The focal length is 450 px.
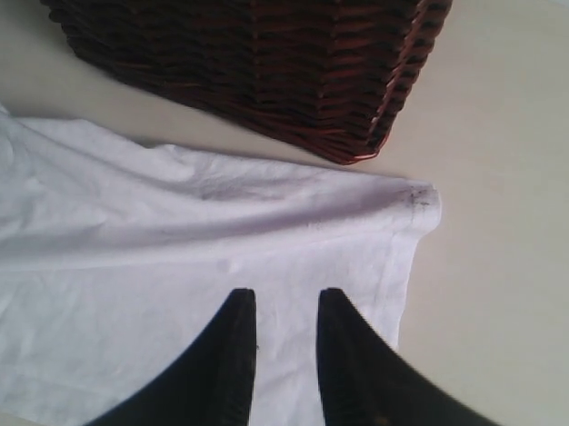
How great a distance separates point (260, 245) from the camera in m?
0.334

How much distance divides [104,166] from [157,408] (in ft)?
1.055

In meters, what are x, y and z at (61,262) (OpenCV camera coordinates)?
(-0.163, 0.036, 0.332)

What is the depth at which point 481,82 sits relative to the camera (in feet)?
1.241

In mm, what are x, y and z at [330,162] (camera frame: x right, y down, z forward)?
(37, -41, 359)

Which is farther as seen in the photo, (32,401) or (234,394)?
(32,401)

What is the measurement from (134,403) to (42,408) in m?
0.291

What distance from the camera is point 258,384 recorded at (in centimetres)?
30.5

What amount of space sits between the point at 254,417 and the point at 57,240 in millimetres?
191

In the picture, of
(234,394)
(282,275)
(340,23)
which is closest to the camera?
(234,394)

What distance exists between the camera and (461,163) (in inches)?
13.94

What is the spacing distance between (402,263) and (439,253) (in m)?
0.029

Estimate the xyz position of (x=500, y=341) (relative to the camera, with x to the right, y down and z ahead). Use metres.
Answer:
(0.148, 0.088, 0.312)

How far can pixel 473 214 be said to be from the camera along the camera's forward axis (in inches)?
13.41

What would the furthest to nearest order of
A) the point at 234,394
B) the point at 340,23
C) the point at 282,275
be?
the point at 282,275 → the point at 340,23 → the point at 234,394

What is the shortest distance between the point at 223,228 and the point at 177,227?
3.4 cm

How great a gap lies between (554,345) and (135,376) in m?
0.284

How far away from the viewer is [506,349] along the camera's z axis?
31.1 centimetres

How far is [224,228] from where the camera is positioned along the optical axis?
338 millimetres

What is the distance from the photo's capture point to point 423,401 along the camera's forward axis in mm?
70

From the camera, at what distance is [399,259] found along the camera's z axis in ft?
1.080

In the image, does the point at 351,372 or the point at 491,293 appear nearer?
the point at 351,372

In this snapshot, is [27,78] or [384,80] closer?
[384,80]
